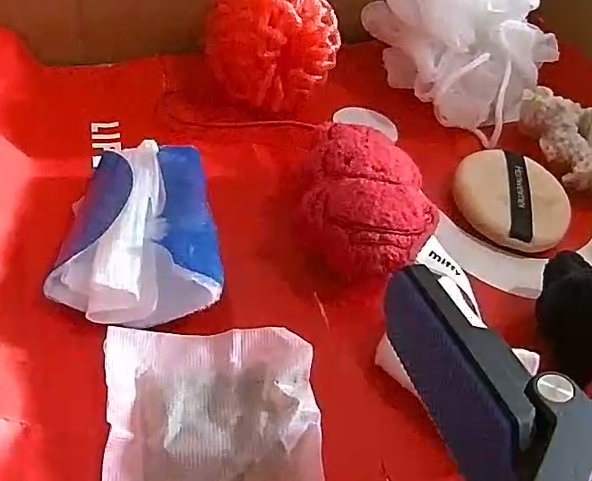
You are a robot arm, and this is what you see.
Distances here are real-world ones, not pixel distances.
How far is the point at (591, 356) away from the point at (26, 404)? Round it. Reply in plain English.
About 7 inches apart.
Would the point at (231, 341) be farther from the viewpoint than the point at (26, 404)? True or false?
True
I want to know how far the point at (67, 311) is from the point at (251, 352). Round it. Reply in plain English.
approx 2 inches
Tell me how far into the scene the point at (389, 373) sits, measured from the camera. Round it. Reply in plain English.
It's roughly 6 inches from the lens.
Is distance camera to the point at (14, 368) smaller than 9 inches? True or false?
True
How much distance separates the camera from the point at (591, 356)? Round it. Reply in plain English.
6 inches, roughly.
Could you estimate how far the point at (67, 311) is from the camera? Round it. Reply in plain English.
Depth: 6 inches.
